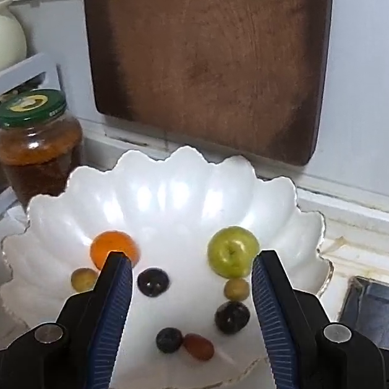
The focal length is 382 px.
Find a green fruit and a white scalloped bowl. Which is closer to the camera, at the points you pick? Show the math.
Green fruit: pixel (232, 252), depth ≈ 32.4 cm
White scalloped bowl: pixel (161, 169), depth ≈ 42.6 cm
Comparison: 32.4 < 42.6
Closer: green fruit
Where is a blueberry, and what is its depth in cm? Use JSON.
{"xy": [167, 340], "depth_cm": 27.5}
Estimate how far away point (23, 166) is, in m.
0.369
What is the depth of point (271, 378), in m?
0.261
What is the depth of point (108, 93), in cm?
43.7
